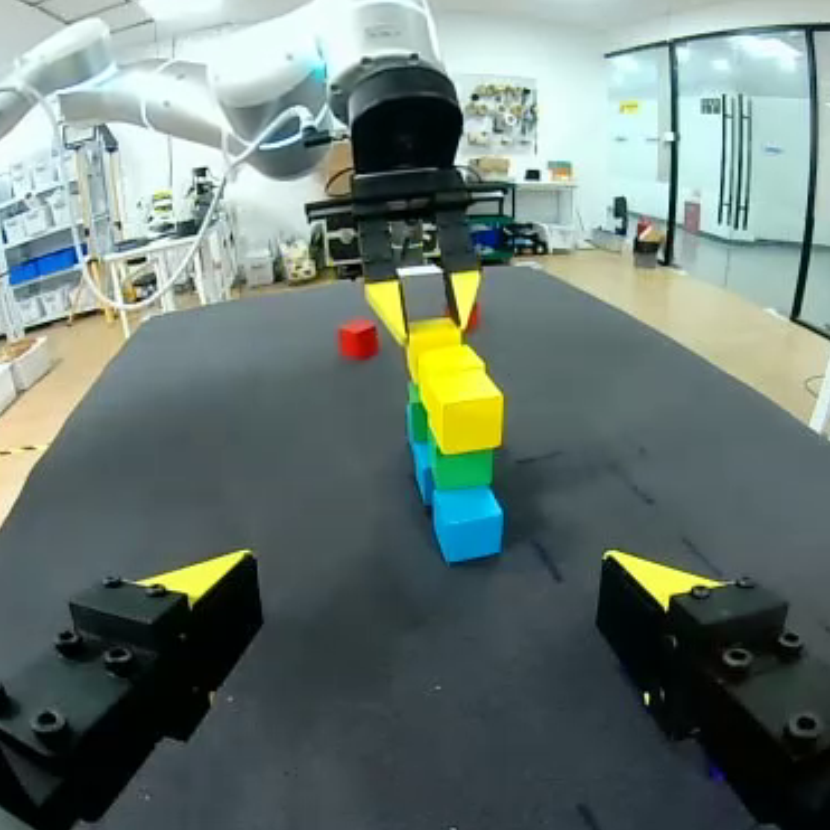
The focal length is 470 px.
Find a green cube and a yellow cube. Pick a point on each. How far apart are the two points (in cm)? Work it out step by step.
Green cube: pixel (455, 470), depth: about 24.3 cm
Yellow cube: pixel (464, 410), depth: about 22.1 cm
Difference across the image: about 3.2 cm
Depth difference = 24.3 - 22.1 = 2.2 cm
Distance = sqrt(difference across the image^2 + depth difference^2) = sqrt(3.2^2 + 2.2^2) = 3.9 cm
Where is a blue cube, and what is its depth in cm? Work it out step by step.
Position in the image: (468, 515)
Edge pixels: (465, 488), (472, 557)
Apparent size = sqrt((472 - 465)^2 + (557 - 488)^2) = 69 px
Physical size: about 3.7 cm
Depth = focal length * physical size / apparent size = 470 * 3.7 / 69 = 25.2 cm
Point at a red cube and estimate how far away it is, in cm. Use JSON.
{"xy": [359, 332], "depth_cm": 47.2}
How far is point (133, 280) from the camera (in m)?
3.236
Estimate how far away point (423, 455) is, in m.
0.279
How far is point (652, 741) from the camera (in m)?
0.139
